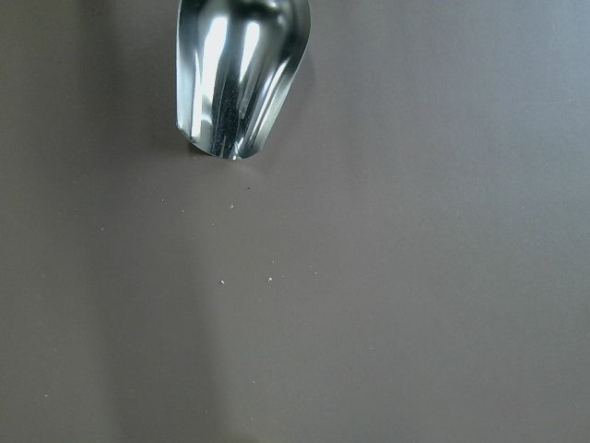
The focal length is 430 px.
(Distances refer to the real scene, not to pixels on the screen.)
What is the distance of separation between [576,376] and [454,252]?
153 mm

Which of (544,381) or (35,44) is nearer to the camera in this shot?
(35,44)

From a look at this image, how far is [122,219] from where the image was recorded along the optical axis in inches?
13.70

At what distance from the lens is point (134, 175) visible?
0.347 m

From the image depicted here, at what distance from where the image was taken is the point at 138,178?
0.347 meters

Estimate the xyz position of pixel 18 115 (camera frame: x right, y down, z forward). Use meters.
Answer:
(-0.224, -0.084, 0.343)

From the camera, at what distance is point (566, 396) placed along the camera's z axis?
0.366 metres

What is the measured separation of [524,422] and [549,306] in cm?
10.2

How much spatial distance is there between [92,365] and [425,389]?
0.913 ft

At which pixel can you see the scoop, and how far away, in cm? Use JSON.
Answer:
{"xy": [238, 75], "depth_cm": 32.5}

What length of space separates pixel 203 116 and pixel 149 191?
3.03 inches

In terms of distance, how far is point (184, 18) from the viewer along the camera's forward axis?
0.310 meters

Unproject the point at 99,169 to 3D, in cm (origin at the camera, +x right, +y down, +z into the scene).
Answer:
(-16.0, -4.1, 34.6)

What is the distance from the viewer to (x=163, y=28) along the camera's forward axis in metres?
0.345

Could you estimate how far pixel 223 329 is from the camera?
0.353m

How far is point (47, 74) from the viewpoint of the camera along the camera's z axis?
1.123 ft
